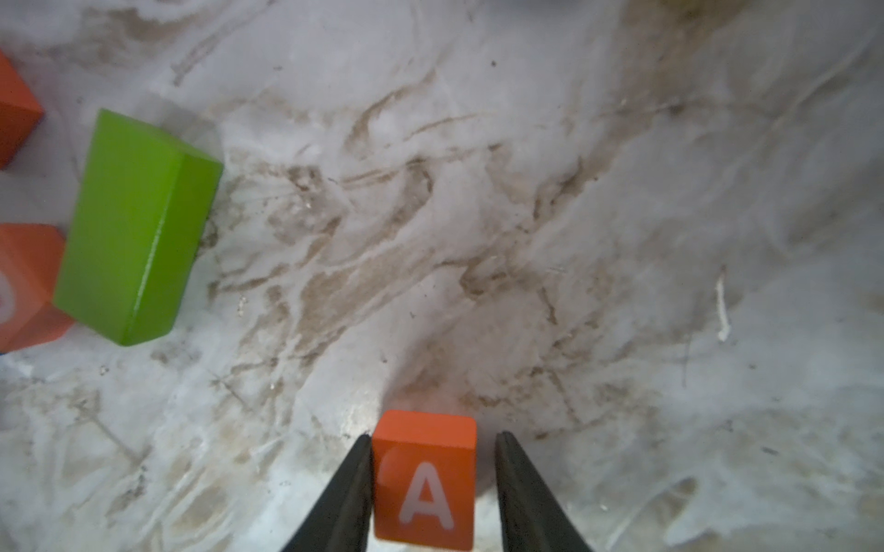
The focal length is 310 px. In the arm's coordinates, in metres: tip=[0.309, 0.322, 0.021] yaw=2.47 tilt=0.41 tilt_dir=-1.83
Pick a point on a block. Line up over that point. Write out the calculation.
Block: at (425, 482)
Where the gripper would land: (437, 451)
Offset right in the picture ≈ 0.000 m
Offset up in the picture ≈ 0.003 m
Picture right, in the arm's axes = (cos(yaw), sin(yaw)) = (cos(2.47), sin(2.47)) = (-0.783, 0.622)
Picture up, in the arm's axes = (-sin(yaw), cos(yaw)) = (-0.622, -0.783)
Move = offset right · picture right + offset up · picture up = 0.000 · (-0.783, 0.622) + 0.003 · (-0.622, -0.783) = (-0.002, -0.002) m
Goal = tip + move = (0.309, 0.322) + (-0.002, -0.002) = (0.307, 0.320) m
Distance to move = √((-0.002)² + (-0.002)²) = 0.003 m
Lined up before moving (within 0.02 m)? 0.003 < 0.02, so yes
